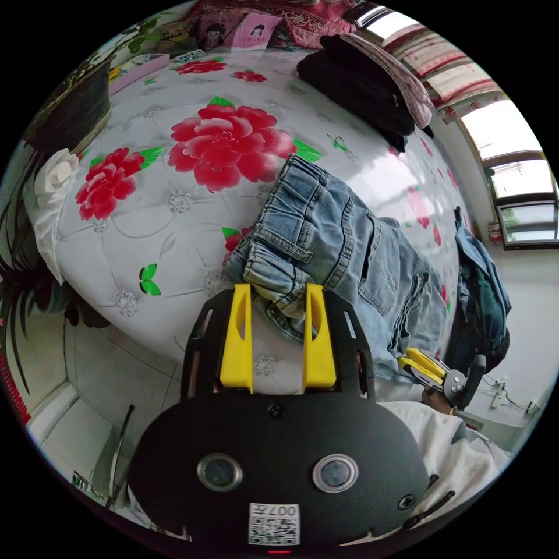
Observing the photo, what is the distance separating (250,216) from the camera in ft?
0.671

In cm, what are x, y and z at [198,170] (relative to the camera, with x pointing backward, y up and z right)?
(-17.8, 16.0, -11.6)

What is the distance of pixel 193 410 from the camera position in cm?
4.3

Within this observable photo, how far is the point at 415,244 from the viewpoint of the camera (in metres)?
0.360

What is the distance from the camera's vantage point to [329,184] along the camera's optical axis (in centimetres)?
20.7

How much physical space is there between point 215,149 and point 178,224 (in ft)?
0.430

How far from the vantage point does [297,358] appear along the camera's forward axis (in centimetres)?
21.9

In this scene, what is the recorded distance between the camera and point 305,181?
189mm

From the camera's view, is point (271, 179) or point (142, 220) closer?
point (142, 220)

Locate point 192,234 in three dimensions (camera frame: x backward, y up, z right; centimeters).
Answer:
(-17.9, 6.2, -11.1)

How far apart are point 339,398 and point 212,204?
0.230 meters

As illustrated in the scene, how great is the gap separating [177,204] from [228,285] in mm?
127

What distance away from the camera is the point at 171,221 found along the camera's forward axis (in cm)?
16.9

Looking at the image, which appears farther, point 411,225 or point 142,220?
point 411,225

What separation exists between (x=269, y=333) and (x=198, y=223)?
16.8 cm

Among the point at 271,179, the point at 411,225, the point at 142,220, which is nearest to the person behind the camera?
the point at 142,220

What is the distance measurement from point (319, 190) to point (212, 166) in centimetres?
15.5

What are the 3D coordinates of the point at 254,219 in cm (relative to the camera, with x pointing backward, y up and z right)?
(-20.6, 8.8, -3.7)

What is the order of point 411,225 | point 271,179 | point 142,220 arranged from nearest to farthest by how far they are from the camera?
point 142,220
point 271,179
point 411,225

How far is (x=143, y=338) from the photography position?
0.515 feet

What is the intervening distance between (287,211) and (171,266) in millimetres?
154

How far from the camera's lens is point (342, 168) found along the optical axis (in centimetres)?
26.5

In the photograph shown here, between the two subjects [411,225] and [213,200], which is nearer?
[213,200]
